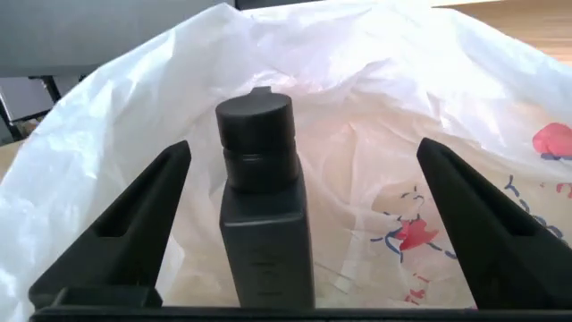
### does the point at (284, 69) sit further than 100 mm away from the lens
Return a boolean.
true

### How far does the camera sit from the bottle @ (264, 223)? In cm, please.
11.1 cm

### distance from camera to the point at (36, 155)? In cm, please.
9.6 cm

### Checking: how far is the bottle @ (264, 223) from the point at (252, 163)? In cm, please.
2.4 cm

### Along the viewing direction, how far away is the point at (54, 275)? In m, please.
0.064 m

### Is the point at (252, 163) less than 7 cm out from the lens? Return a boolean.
false

